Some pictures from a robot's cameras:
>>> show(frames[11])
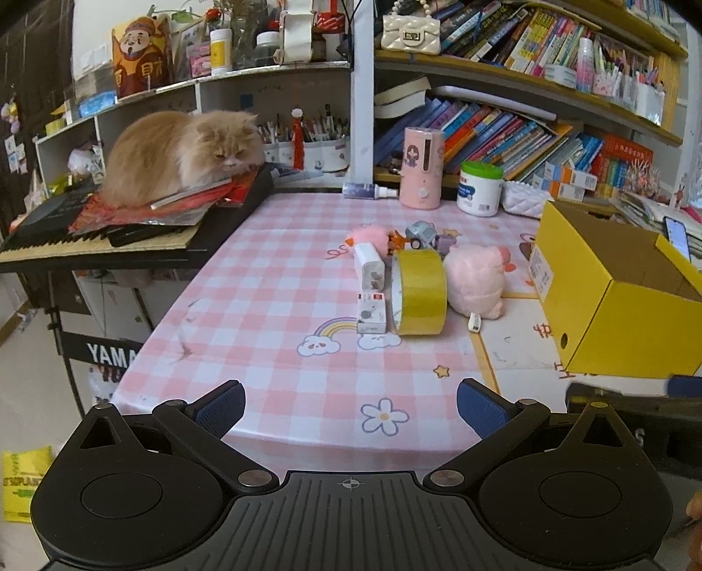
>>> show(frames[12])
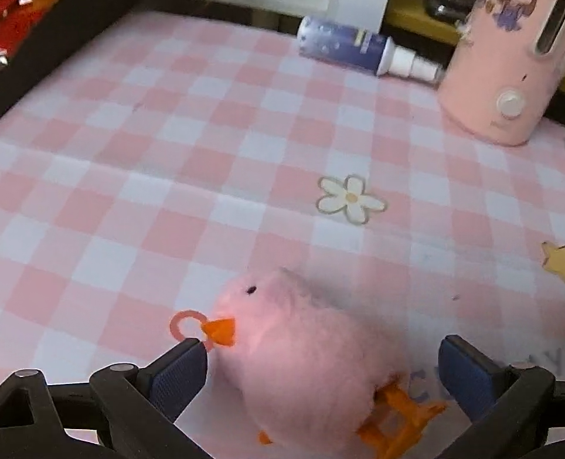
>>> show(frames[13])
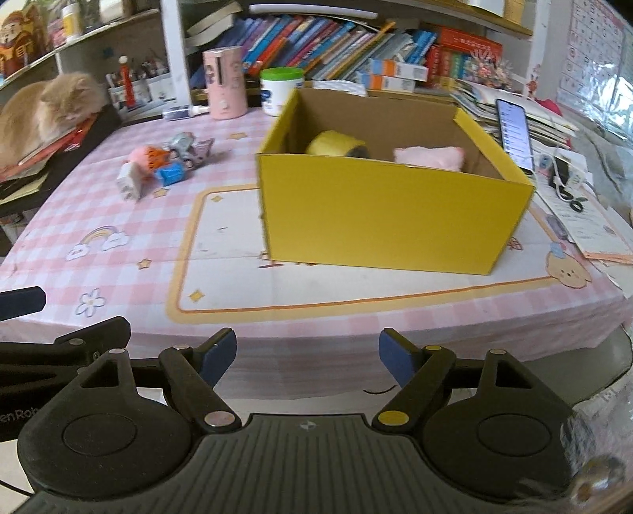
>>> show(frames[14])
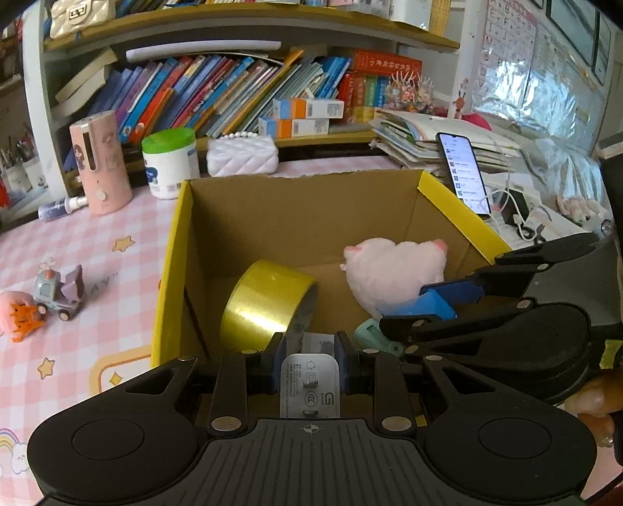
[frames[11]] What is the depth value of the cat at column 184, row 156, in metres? 0.531 m
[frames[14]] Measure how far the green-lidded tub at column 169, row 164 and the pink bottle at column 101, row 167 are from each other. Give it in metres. 0.116 m
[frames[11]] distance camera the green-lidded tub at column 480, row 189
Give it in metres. 0.588 m
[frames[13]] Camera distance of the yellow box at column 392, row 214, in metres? 0.236 m
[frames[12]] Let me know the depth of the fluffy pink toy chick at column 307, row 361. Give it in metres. 0.121 m
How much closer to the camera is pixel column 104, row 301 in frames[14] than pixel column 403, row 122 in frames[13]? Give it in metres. 0.101 m
